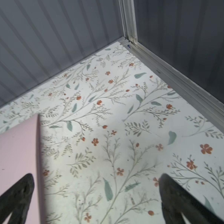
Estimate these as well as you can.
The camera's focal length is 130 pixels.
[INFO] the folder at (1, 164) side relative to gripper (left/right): Left.
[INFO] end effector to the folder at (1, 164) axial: 18.1 cm.
